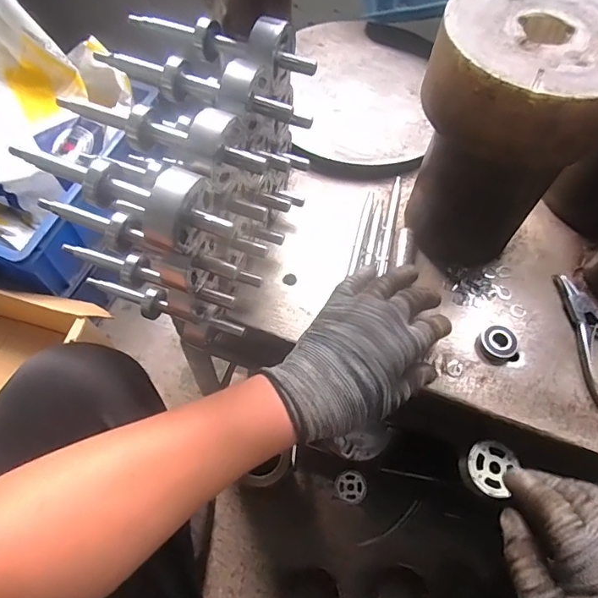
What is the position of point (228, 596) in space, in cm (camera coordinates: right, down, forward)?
(-10.6, 44.9, 73.5)

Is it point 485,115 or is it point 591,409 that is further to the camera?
point 591,409

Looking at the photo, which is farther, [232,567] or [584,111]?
[232,567]

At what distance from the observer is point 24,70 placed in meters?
0.82

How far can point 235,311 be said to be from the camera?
18.48 inches

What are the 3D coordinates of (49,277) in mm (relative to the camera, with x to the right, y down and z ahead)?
(-395, -35, 750)

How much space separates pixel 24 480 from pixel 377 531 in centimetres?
61.9

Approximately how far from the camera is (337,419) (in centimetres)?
38.2

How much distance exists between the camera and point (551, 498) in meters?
0.34

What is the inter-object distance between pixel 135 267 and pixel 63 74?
0.61 m

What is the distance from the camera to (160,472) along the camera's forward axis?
0.33m

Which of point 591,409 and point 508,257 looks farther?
point 508,257

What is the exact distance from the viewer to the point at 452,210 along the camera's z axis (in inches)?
17.62

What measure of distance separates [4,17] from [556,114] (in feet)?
2.77

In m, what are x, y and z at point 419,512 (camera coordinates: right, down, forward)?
(0.190, 0.339, 0.775)

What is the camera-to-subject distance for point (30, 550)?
0.29m

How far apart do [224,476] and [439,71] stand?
0.34 metres

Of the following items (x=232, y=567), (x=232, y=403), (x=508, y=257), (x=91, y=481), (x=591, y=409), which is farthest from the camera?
(x=232, y=567)

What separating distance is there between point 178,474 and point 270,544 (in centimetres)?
50.8

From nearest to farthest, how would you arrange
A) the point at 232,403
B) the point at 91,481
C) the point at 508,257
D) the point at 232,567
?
the point at 91,481 → the point at 232,403 → the point at 508,257 → the point at 232,567

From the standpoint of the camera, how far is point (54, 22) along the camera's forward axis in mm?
1109

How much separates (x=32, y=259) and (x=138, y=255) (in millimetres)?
389

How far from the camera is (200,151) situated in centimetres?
30.2
